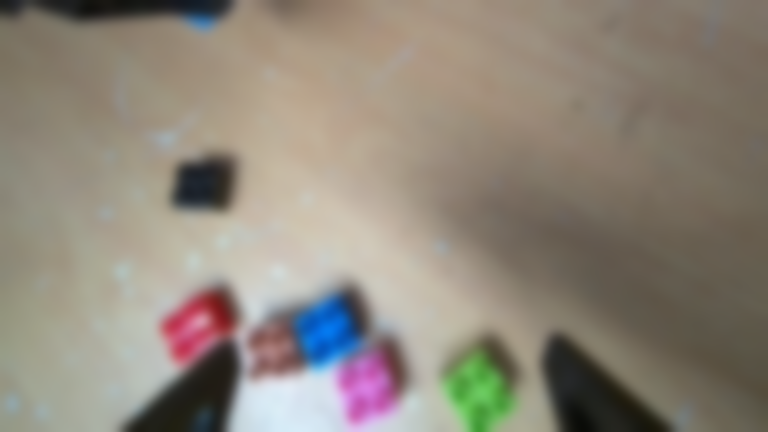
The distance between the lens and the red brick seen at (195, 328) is 8.1 inches.
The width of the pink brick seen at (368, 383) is 1.3 inches.
